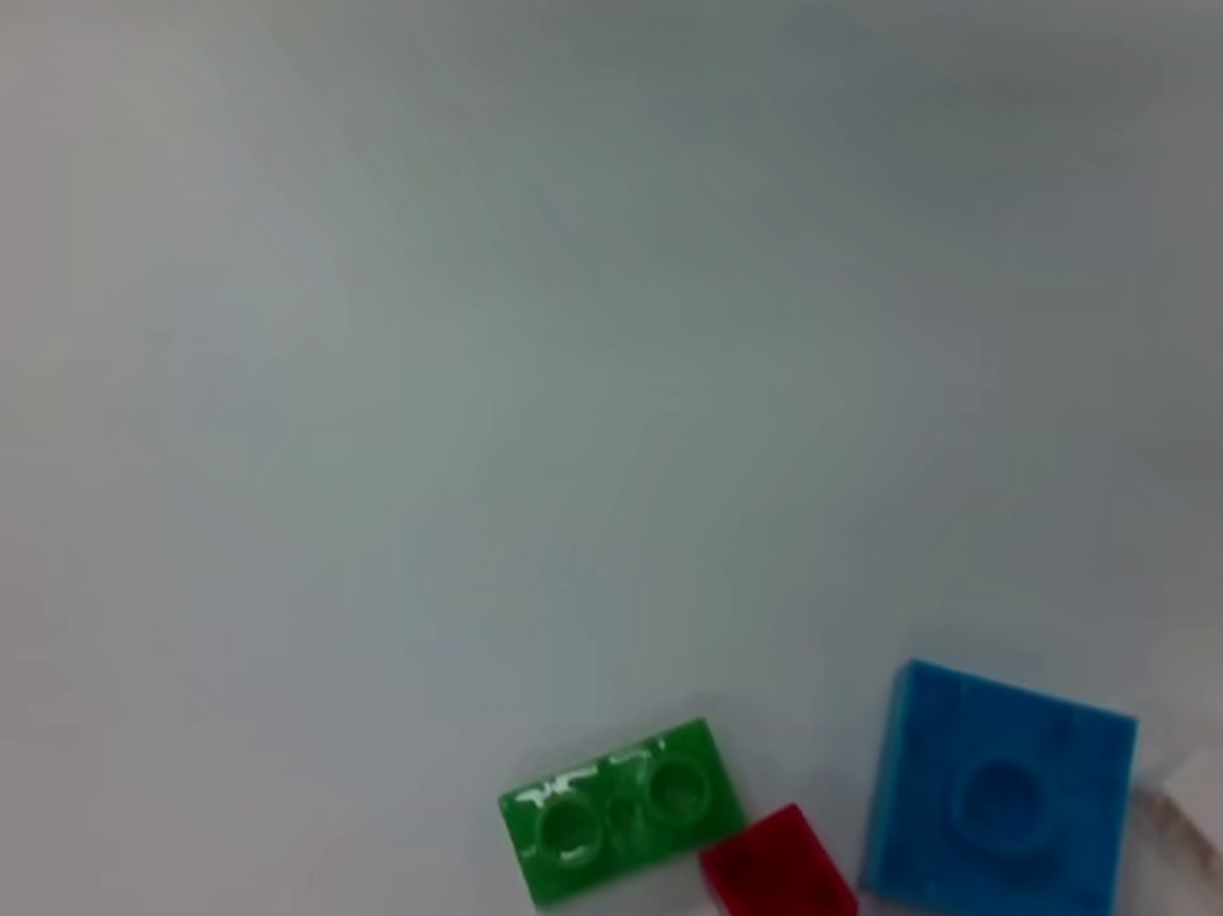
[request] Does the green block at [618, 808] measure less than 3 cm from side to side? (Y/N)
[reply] Y
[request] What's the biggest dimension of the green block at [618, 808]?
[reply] 3 cm
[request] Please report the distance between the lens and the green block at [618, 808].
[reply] 19 cm
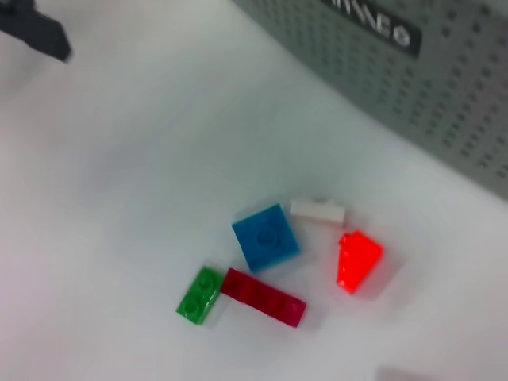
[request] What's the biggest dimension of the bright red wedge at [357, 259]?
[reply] 3 cm
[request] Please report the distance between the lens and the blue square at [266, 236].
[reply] 28 cm
